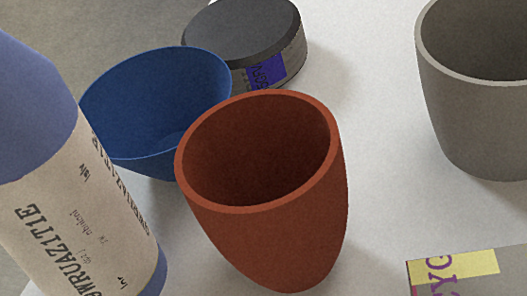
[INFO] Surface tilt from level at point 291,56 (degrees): 90
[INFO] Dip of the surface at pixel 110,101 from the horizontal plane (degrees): 63
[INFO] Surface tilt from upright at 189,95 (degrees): 30
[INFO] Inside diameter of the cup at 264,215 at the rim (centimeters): 6.9
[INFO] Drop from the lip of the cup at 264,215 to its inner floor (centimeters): 8.0
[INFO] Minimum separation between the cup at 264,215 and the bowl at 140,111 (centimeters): 2.9
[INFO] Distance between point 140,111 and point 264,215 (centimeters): 19.0
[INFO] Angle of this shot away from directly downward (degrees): 46
